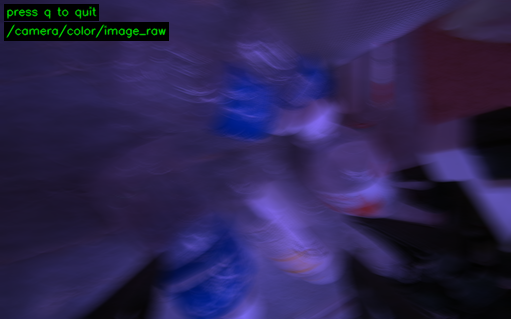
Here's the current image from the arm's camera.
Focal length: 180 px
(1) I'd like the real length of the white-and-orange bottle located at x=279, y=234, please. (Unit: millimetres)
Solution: 153 mm
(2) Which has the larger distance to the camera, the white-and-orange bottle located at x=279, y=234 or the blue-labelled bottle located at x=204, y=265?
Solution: The white-and-orange bottle
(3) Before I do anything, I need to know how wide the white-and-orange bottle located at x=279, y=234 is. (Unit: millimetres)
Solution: 55 mm
